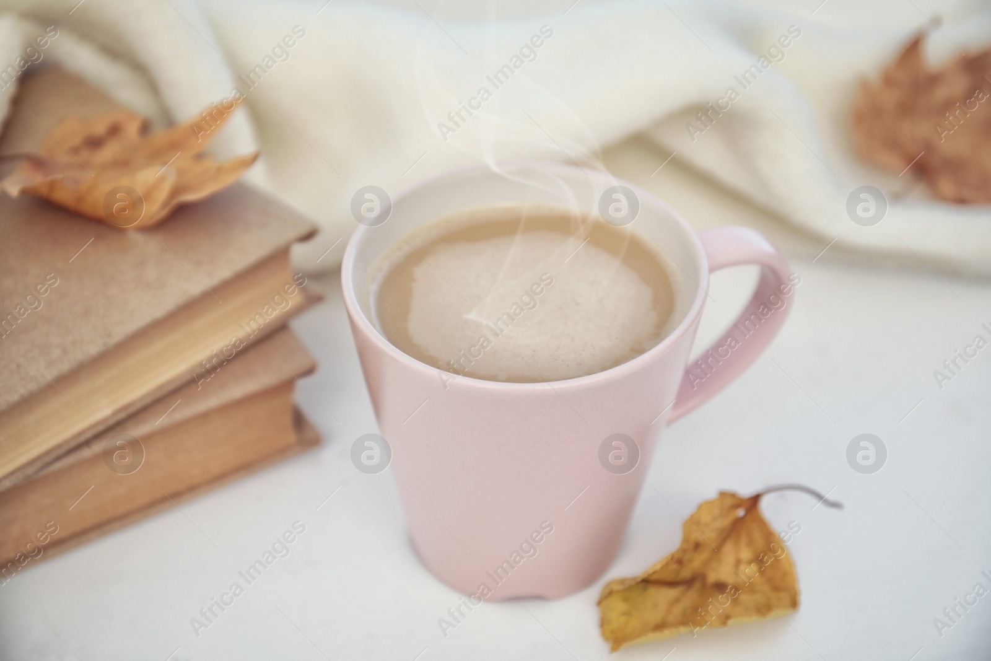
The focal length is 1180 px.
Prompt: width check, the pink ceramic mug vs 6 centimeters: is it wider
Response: Yep

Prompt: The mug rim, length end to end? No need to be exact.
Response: Approx. 8 centimeters

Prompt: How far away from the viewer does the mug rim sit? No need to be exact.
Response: Approx. 27 centimeters

